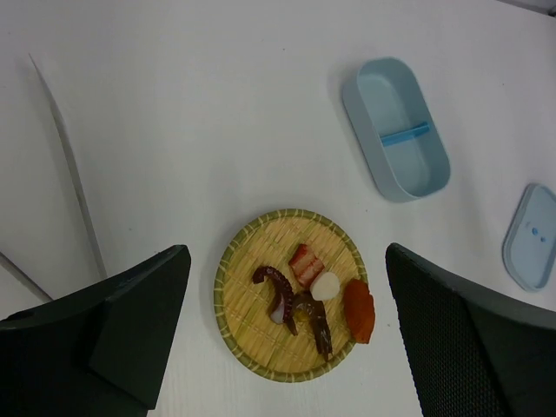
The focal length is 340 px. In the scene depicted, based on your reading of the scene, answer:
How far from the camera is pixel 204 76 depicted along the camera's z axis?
0.388 meters

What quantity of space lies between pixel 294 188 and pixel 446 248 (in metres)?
0.241

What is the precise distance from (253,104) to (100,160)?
179 mm

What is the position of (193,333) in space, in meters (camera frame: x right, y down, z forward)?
(-0.088, 0.122, 0.332)

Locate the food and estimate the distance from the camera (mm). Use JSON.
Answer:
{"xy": [315, 294], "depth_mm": 359}

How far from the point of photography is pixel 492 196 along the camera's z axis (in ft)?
1.749

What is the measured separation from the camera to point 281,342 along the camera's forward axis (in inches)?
13.80

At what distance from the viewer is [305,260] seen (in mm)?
371

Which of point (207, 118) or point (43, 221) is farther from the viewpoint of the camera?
point (207, 118)

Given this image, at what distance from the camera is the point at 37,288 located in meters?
0.291

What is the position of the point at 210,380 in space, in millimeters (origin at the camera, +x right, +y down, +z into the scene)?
(-70, 167, 330)

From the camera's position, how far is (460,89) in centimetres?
55.3

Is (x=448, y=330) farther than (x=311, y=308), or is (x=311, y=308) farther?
(x=311, y=308)

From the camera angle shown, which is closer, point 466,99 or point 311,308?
point 311,308

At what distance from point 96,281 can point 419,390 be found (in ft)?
0.963

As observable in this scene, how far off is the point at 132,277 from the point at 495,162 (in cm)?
60.5

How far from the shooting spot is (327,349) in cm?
35.6

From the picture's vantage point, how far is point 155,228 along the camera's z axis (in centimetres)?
33.7

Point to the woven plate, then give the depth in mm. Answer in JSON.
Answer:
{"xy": [228, 278], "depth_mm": 337}
